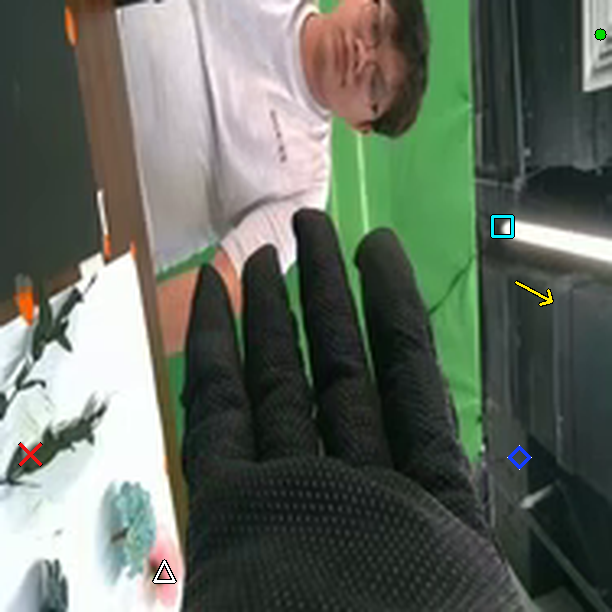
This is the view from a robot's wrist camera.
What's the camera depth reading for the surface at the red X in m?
Approx. 0.22 m.
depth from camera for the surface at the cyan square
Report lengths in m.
Approx. 2.36 m.
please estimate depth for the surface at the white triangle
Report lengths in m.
Approx. 0.37 m.
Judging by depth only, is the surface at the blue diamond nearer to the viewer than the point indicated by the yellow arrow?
No.
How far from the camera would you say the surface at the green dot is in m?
Approx. 1.80 m.
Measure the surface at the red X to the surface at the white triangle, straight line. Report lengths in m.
Approx. 0.18 m.
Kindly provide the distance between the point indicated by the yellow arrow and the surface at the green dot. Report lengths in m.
Approx. 0.80 m.
